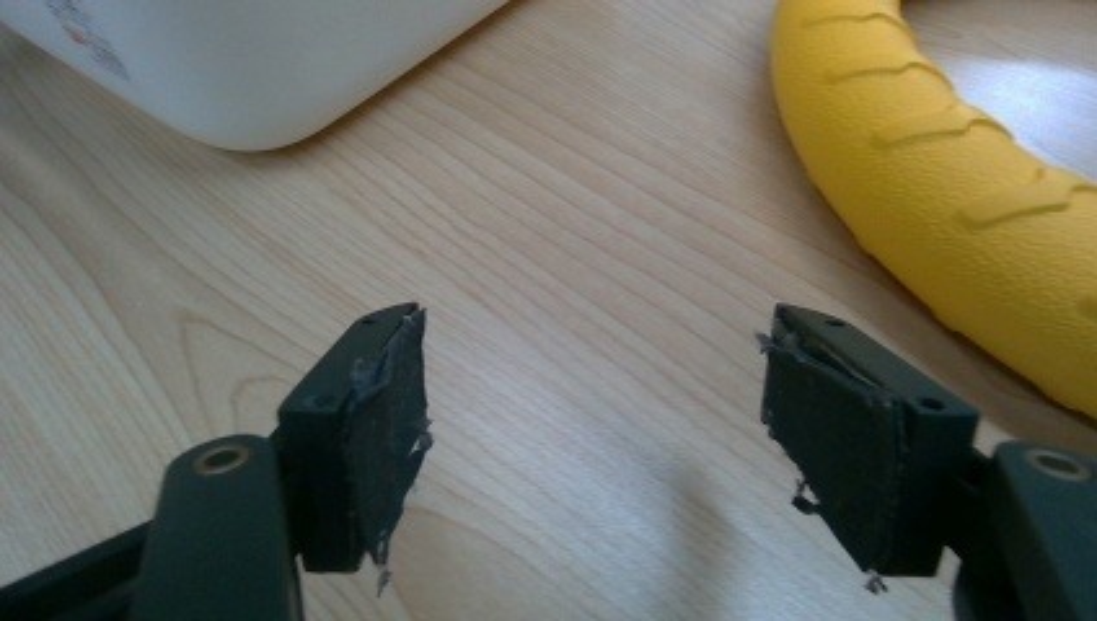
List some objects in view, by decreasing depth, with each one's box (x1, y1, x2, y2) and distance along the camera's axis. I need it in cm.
- white plastic container: [0, 0, 505, 150]; 15.4 cm
- yellow rubber ring: [771, 0, 1097, 419]; 12.3 cm

